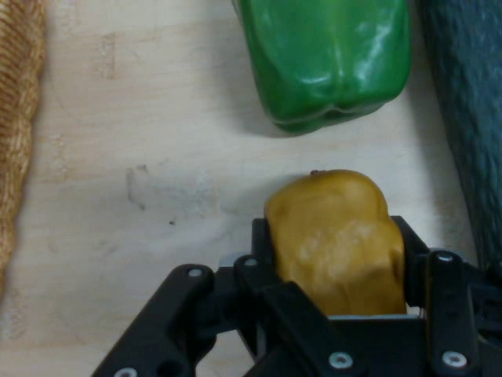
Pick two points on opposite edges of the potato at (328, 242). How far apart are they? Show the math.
Physical size: about 4.4 cm
Edges: (273, 245), (402, 240)
Size in the image = sqrt((402 - 273)^2 + (245 - 240)^2) = 129 px
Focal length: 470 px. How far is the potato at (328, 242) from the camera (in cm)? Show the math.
Distance from the camera = focal length * physical size / size in the image = 470 * 4.4 / 129 = 16.0 cm
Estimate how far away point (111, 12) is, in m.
0.239
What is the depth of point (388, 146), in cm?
22.0
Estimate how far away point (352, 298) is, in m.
0.155
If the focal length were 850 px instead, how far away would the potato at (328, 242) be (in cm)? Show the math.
Distance from the camera = focal length * physical size / size in the image = 850 * 4.4 / 129 = 29.0 cm
